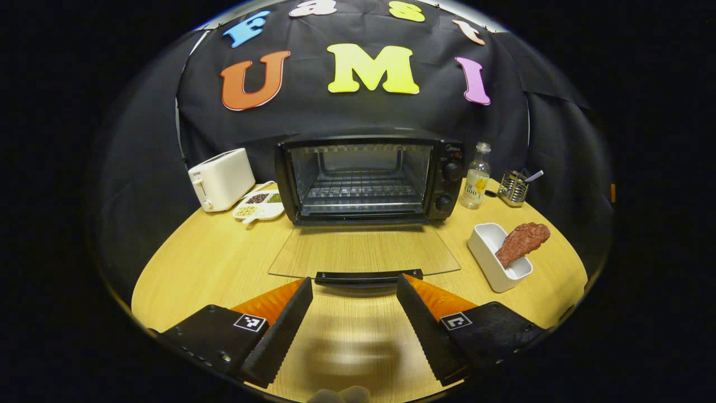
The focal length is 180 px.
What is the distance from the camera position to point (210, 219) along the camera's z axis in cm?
37.1

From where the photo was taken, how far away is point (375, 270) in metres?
0.253

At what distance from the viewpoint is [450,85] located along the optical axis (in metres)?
0.488

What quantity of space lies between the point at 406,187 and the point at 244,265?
0.379 metres

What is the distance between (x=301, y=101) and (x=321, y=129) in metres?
0.145

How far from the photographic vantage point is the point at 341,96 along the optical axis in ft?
1.678

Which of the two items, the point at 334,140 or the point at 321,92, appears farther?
the point at 321,92

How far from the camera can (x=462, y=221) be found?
1.141ft

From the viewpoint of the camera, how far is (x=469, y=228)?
1.070 feet

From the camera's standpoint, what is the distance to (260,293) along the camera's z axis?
20.6 centimetres

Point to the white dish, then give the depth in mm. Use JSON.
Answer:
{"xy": [492, 260], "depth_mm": 192}

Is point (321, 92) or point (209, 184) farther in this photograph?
point (321, 92)

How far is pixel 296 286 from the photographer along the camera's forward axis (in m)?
0.122

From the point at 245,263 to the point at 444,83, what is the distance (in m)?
0.897

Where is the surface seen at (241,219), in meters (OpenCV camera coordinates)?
(-0.288, 0.042, 0.379)

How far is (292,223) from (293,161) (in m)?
0.157

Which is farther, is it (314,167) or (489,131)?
(489,131)

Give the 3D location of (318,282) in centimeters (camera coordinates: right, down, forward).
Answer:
(-4.6, 10.9, 19.7)

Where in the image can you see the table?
[191, 263]
